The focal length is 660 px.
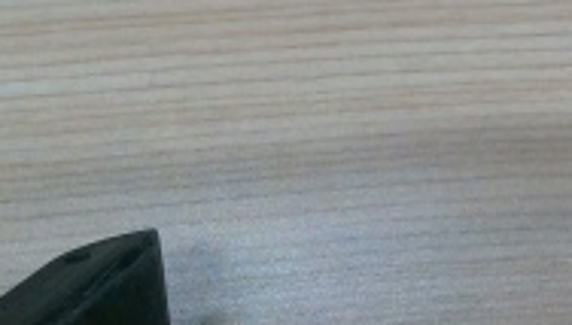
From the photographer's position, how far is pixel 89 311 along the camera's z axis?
7.7cm

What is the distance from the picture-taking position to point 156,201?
0.144 metres

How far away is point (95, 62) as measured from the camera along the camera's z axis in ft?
0.536

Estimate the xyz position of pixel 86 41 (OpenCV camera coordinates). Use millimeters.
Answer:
(-44, -27, 167)

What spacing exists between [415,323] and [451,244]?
0.059 feet

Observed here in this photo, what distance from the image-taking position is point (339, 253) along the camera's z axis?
0.133 metres

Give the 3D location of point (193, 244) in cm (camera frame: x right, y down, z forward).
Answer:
(-1.8, 1.7, 13.8)

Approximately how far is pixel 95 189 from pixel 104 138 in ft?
0.040

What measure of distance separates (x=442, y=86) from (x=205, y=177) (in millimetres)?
56

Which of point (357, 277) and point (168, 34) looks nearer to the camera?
point (357, 277)

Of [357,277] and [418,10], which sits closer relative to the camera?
[357,277]

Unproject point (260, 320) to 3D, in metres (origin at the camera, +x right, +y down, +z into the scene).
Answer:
(-0.005, 0.031, 0.129)

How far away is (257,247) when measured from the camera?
133 mm

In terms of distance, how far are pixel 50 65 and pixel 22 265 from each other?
0.047 metres

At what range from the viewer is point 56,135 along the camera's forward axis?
0.509ft

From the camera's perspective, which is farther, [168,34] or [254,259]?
[168,34]

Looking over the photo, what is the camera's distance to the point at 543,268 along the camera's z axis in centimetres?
12.4

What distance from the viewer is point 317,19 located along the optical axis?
0.530ft

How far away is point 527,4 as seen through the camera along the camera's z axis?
15.6 cm

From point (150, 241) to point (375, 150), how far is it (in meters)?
0.064
